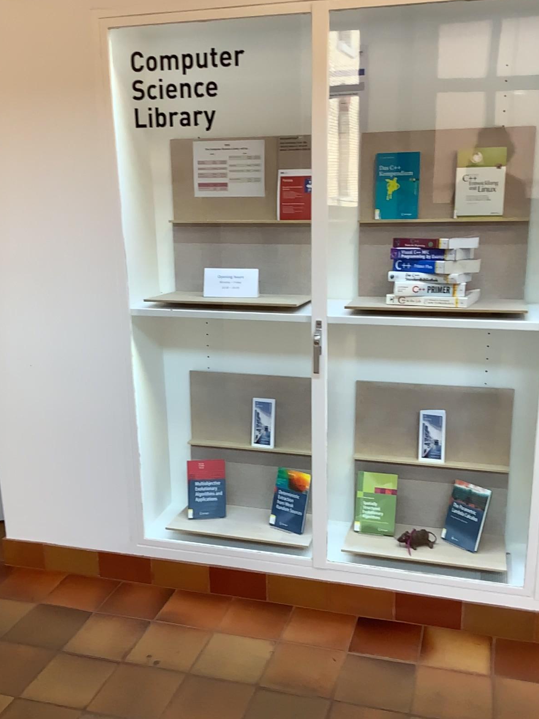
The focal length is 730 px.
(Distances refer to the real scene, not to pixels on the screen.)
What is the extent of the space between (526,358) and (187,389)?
4.62ft

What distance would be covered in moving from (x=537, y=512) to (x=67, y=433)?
182cm

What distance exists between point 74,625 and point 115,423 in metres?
0.77

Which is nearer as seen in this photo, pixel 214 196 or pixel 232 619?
pixel 232 619

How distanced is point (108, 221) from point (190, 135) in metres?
0.53

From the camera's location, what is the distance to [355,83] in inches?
102

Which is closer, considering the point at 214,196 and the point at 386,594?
the point at 386,594

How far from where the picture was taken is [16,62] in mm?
2649

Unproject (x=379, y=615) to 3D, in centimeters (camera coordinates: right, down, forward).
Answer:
(42, 97, 274)

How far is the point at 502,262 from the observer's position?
266cm

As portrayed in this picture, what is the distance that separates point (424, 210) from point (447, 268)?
301mm

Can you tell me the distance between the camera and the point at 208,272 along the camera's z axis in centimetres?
293

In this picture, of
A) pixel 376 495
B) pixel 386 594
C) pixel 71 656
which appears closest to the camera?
pixel 71 656

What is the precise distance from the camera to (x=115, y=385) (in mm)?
2853

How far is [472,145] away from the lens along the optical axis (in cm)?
262

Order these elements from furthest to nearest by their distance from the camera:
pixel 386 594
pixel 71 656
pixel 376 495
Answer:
pixel 376 495 > pixel 386 594 > pixel 71 656

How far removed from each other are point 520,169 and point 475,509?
4.25 feet

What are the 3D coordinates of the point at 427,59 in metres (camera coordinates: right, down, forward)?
(0.56, -1.07, 2.61)

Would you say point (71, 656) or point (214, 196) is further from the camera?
point (214, 196)

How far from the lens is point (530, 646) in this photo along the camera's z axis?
259 centimetres

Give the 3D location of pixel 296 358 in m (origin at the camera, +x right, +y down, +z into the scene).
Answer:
(0.11, -0.01, 3.02)

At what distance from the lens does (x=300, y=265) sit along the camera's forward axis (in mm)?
2857

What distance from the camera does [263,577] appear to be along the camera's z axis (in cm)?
287
